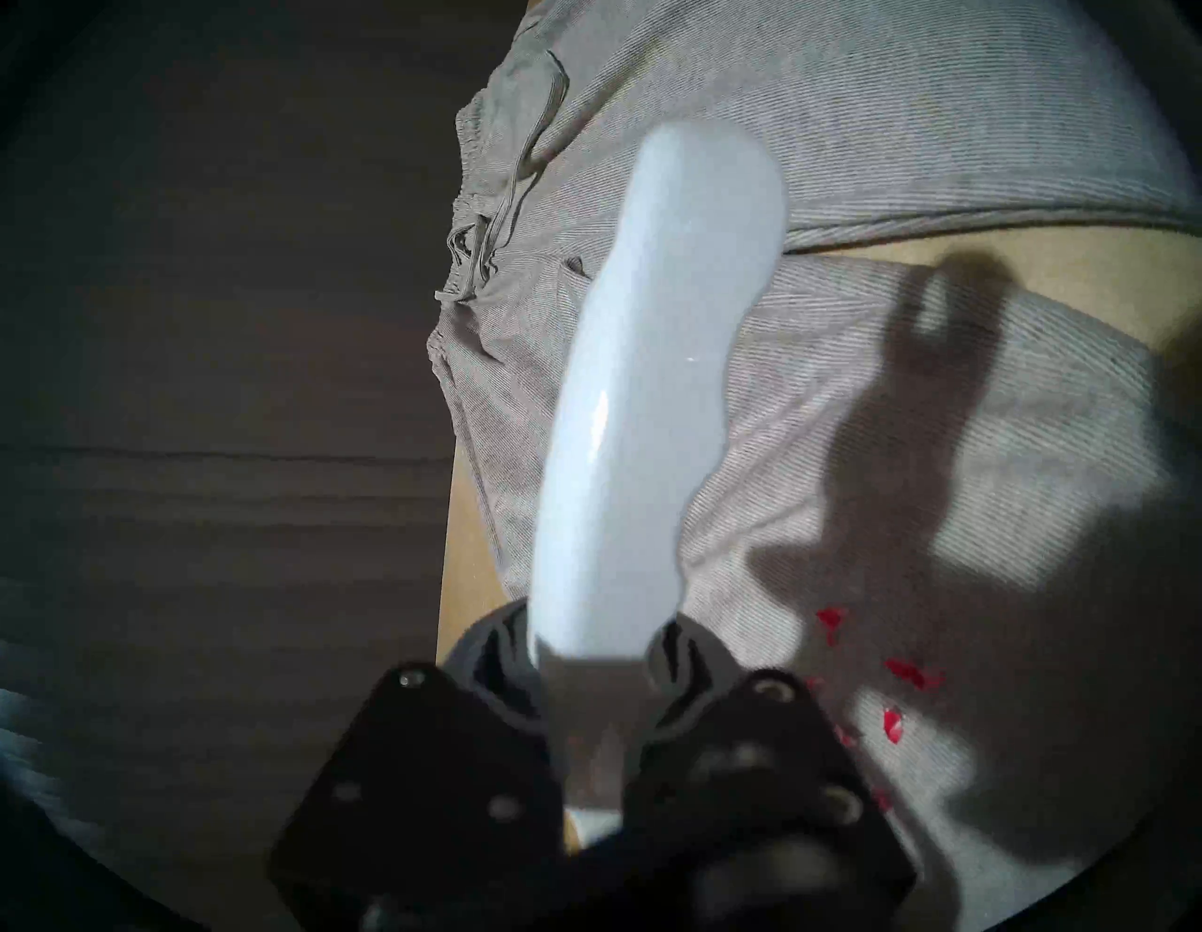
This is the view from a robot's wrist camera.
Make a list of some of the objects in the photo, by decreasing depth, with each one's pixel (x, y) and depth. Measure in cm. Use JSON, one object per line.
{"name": "red paper scrap", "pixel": [893, 727], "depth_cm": 10.3}
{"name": "red paper scrap", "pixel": [907, 671], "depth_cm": 10.2}

